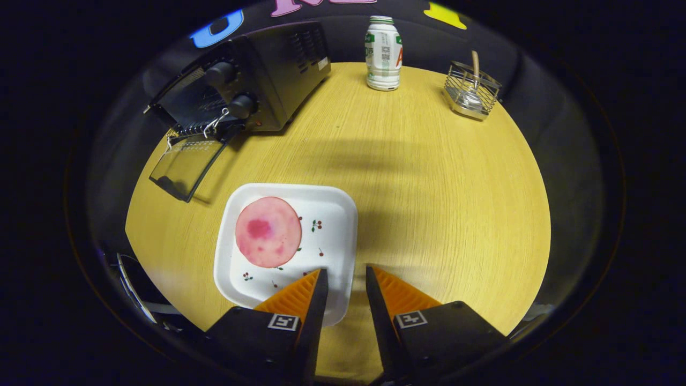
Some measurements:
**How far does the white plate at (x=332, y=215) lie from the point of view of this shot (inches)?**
7.3

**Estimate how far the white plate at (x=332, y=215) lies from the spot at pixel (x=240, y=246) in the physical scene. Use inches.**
5.0

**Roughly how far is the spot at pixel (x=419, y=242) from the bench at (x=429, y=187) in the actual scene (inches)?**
2.9

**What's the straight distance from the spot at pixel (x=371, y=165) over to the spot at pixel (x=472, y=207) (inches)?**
5.5

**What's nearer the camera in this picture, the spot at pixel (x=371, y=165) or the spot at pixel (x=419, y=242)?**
spot at pixel (x=419, y=242)

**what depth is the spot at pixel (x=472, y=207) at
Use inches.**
6.8

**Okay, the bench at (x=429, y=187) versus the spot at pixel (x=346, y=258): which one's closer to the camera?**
spot at pixel (x=346, y=258)

